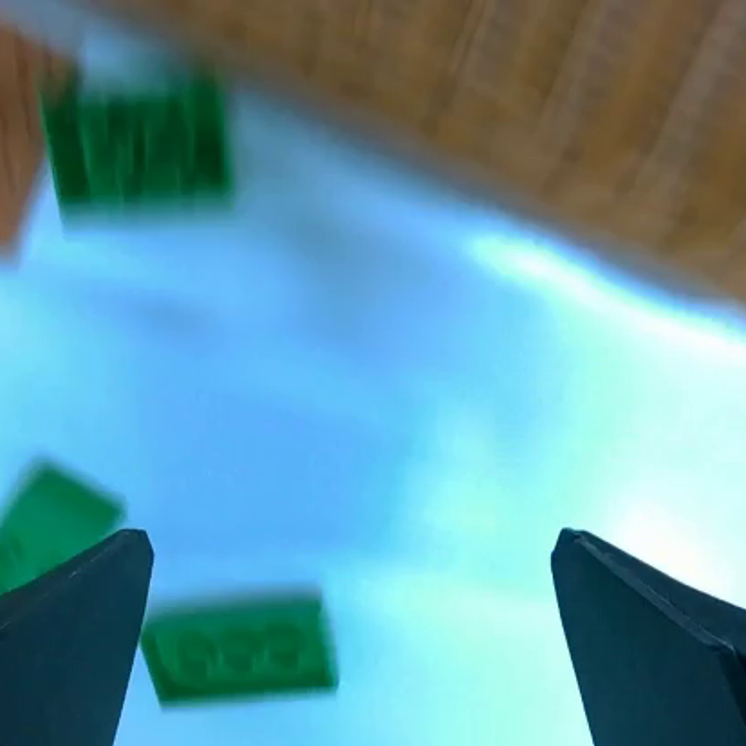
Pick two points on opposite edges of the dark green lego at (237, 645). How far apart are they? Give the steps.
Actual size ≈ 3.5 cm
Opposite edges: (234, 602), (242, 698)
Size in pixels = √((242 - 234)² + (698 - 602)²) = 96 px
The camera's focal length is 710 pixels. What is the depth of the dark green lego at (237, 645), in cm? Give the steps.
Distance from the camera = focal length × actual size / size in pixels = 710 × 3.5 / 96 = 25.9 cm
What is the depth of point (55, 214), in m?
0.21
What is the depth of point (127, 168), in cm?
18.4
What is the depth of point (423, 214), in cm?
19.7
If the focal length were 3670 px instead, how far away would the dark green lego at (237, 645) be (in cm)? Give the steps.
Distance from the camera = focal length × actual size / size in pixels = 3670 × 3.5 / 96 = 133.8 cm
